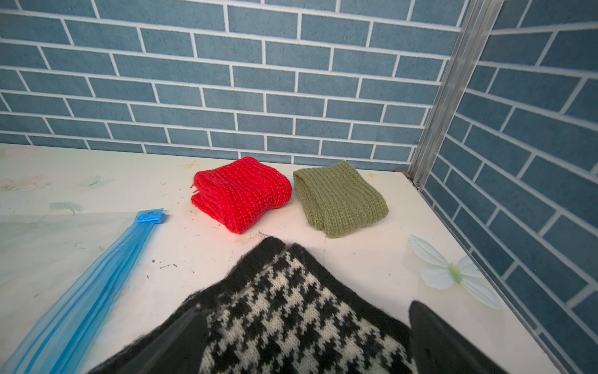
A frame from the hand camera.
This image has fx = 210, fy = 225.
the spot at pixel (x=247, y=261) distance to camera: 20.6 centimeters
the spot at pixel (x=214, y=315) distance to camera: 15.9 centimeters
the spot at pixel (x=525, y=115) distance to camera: 28.8 centimeters
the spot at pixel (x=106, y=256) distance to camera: 23.9 centimeters
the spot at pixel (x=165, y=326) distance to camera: 15.2 centimeters
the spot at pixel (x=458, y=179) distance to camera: 39.8 centimeters
